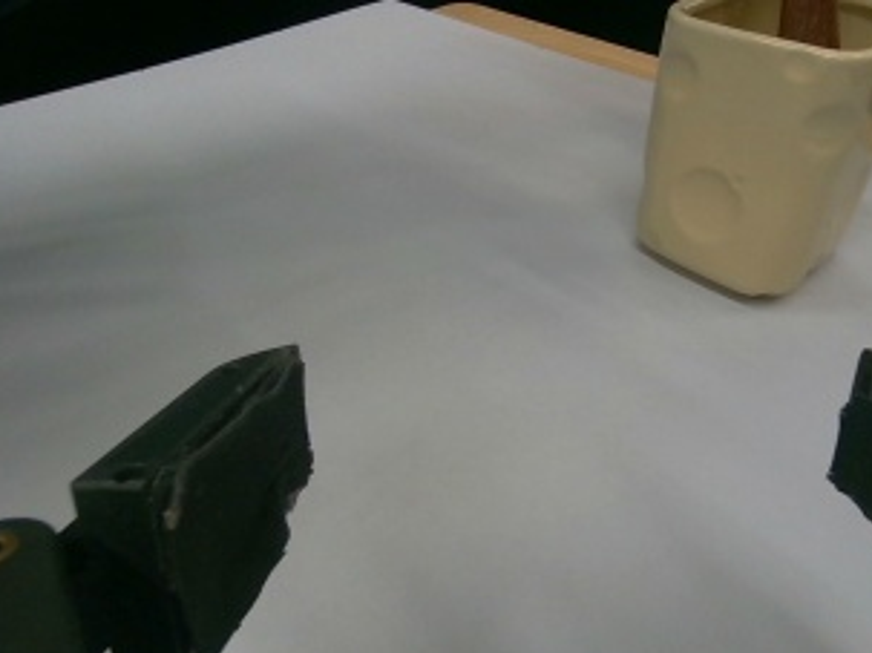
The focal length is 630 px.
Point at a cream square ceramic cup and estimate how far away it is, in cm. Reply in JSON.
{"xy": [775, 107], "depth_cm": 22.1}
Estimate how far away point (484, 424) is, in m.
0.23
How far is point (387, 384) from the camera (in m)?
0.25
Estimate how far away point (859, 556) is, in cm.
19.5
